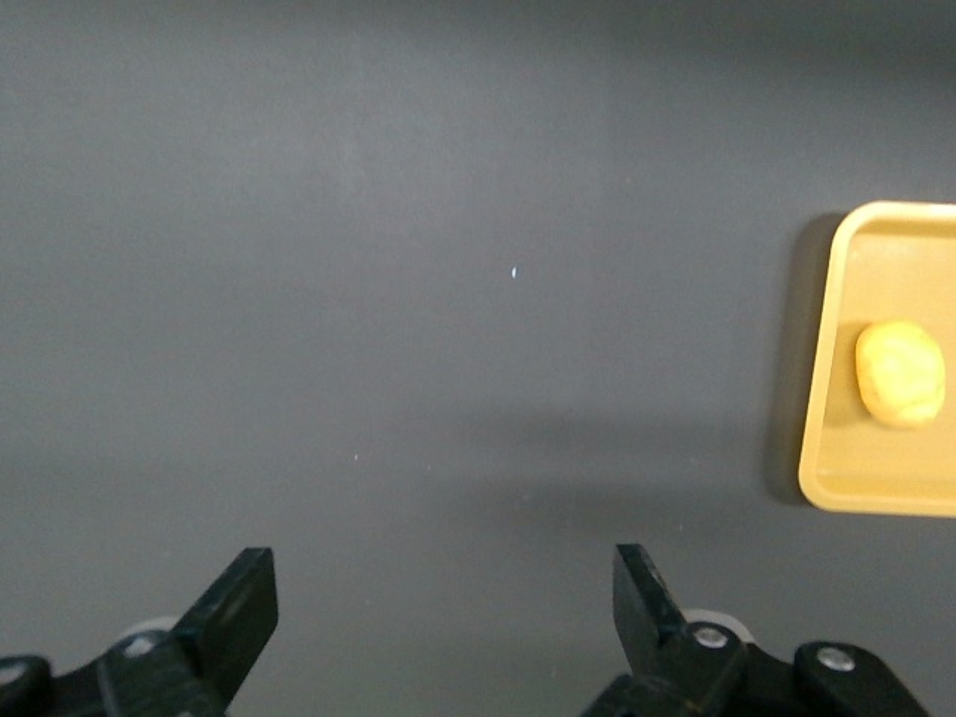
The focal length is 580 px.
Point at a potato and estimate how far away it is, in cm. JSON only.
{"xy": [899, 375], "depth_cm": 46.1}
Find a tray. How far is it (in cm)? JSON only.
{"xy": [832, 450], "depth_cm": 52.2}
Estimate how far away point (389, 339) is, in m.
0.51
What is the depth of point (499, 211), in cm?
49.3
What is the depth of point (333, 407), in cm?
52.4
